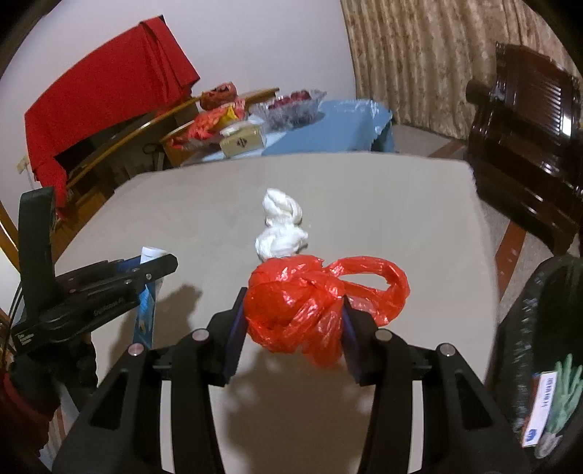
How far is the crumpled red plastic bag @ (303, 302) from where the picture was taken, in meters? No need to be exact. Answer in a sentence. The crumpled red plastic bag @ (303, 302) is at a depth of 0.11 m.
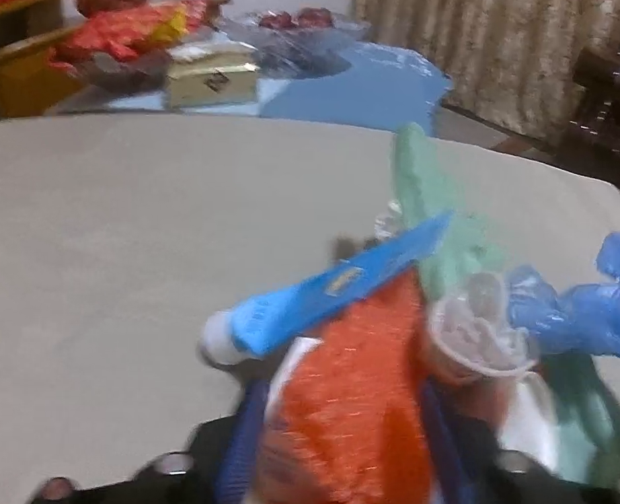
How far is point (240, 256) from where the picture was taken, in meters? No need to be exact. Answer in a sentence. Point (240, 256) is at a depth of 0.28 m.
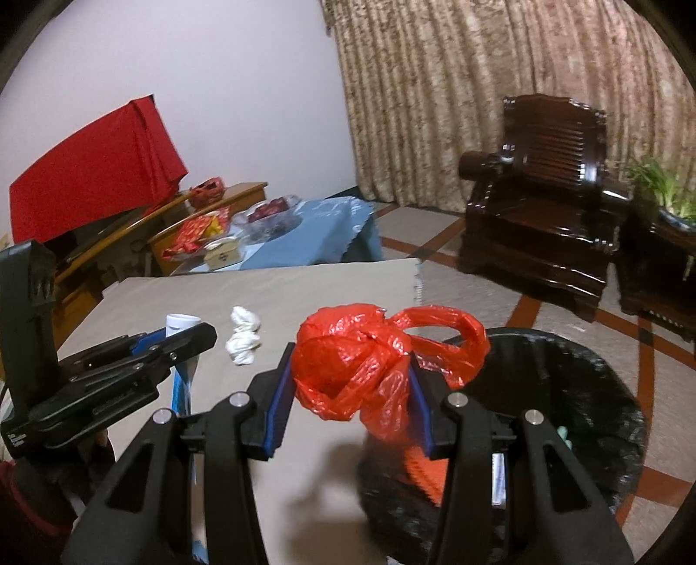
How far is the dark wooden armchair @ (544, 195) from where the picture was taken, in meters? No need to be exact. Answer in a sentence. The dark wooden armchair @ (544, 195) is at a depth of 1.20 m.
